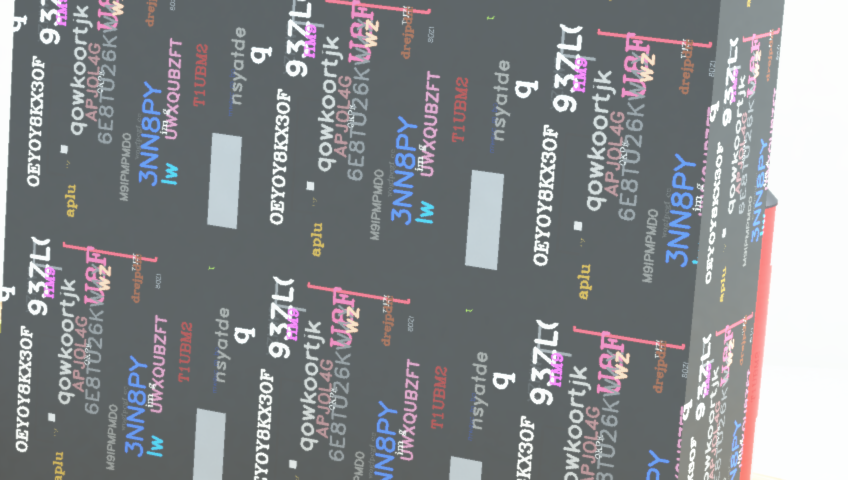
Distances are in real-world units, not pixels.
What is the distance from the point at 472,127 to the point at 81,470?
0.546ft

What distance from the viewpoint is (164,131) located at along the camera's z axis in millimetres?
796

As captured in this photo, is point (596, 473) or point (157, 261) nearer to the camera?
point (596, 473)

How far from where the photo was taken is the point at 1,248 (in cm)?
396.5

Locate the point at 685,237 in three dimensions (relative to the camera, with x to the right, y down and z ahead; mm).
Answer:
(69, -1, 734)

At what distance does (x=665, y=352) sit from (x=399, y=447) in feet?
0.28

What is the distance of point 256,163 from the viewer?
78.5 centimetres

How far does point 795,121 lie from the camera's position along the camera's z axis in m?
4.00

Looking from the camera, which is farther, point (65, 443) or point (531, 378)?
point (65, 443)

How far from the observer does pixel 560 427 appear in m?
0.76

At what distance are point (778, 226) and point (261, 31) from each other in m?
3.29

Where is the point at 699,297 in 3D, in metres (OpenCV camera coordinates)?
(0.073, 0.015, 0.739)

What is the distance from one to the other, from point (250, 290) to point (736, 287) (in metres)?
0.14

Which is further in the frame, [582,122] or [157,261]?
[157,261]

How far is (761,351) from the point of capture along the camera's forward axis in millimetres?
993

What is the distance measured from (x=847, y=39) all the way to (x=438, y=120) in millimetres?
3284

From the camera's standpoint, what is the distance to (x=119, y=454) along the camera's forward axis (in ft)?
2.68

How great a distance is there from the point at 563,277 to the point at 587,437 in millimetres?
44

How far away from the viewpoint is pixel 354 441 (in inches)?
30.87

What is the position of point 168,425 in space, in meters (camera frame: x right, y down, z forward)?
(-0.074, 0.054, 0.809)

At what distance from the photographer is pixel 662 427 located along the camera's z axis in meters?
0.74
